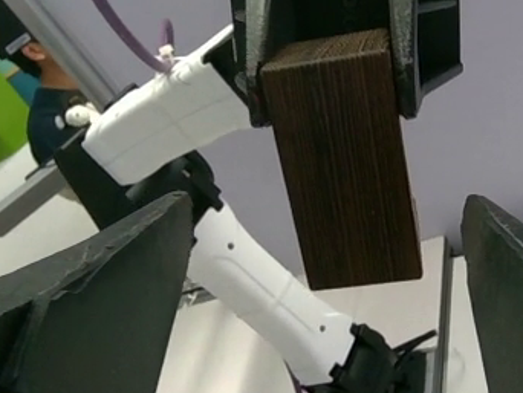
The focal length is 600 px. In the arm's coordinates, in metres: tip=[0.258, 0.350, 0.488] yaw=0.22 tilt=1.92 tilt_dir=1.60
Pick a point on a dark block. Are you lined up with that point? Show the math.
Dark block: at (341, 158)
Where the gripper would land if lowered straight down: (325, 206)
Error right in the image: about 0.010 m
Error up in the image: about -0.001 m
Image right, in the arm's axes = (cos(yaw), sin(yaw)) = (cos(0.22), sin(0.22)) = (0.976, 0.218)
Image up, in the arm's axes = (-sin(yaw), cos(yaw)) = (-0.218, 0.976)
Move = error right * image right + error up * image up = 0.010 * (0.976, 0.218) + (-0.001) * (-0.218, 0.976) = (0.010, 0.001) m
New position = tip + move = (0.258, 0.350) + (0.010, 0.001) = (0.268, 0.351) m
Length of the move = sqrt(0.010^2 + 0.001^2) = 0.010 m
Lined up (within 0.02 m)? 0.010 < 0.02, so yes
